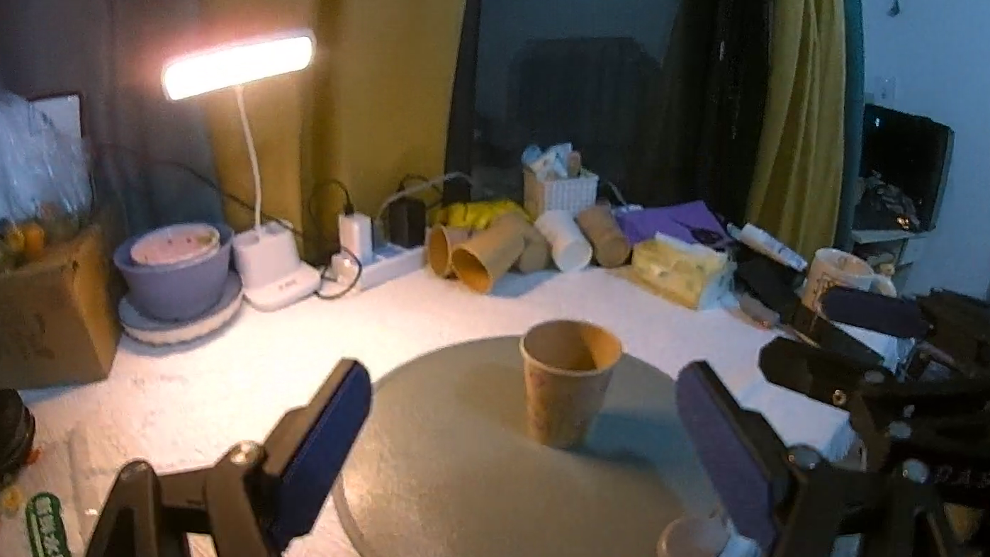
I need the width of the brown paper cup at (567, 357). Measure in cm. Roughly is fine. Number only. 6
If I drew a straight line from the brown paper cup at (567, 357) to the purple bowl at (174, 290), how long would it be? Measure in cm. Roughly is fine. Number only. 41
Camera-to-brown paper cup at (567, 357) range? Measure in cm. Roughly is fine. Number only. 33
